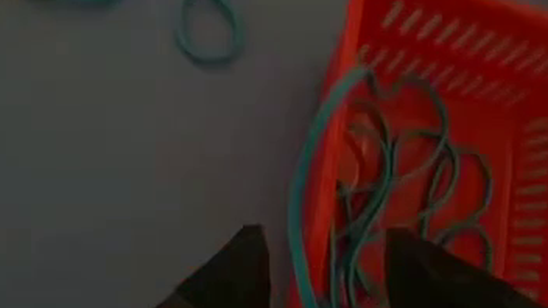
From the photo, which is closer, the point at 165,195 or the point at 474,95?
the point at 165,195

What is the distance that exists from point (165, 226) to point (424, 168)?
0.104 meters

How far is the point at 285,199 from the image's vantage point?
192mm

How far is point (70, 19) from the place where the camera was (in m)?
0.183

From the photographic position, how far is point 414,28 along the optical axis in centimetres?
17.8

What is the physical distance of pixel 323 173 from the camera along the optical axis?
134 millimetres

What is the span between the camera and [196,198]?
184 mm

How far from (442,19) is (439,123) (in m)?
0.052

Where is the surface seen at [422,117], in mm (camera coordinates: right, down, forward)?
(62, -15, 210)

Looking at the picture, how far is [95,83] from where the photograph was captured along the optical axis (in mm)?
182

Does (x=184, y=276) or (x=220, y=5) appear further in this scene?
(x=220, y=5)

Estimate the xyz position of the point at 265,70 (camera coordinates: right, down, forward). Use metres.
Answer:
(-0.003, -0.033, 0.199)

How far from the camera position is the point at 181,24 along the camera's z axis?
0.193m

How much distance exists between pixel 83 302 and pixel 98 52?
0.289 feet

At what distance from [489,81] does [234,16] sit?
0.104 meters

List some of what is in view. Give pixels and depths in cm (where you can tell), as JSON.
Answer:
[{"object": "red basket", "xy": [514, 129], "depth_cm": 21.7}, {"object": "teal rubber band", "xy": [298, 215]}]

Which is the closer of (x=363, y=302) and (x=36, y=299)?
(x=36, y=299)

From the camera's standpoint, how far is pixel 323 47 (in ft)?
0.678
